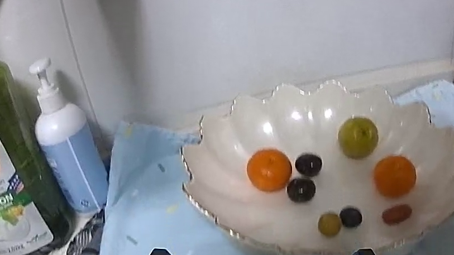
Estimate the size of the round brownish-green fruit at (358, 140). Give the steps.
Actual span ≈ 4.8 cm
Edge pixels: (358, 116), (358, 158)
Span in pixels = 158 - 116 = 42 px
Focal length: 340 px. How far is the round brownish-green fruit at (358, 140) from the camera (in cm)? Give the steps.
Distance = focal length × actual span / span in pixels = 340 × 4.8 / 42 = 38.9 cm
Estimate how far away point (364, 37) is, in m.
0.457
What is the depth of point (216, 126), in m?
0.387
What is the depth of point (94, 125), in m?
0.381
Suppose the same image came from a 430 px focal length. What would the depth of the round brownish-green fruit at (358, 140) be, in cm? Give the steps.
Distance = focal length × actual span / span in pixels = 430 × 4.8 / 42 = 49.1 cm
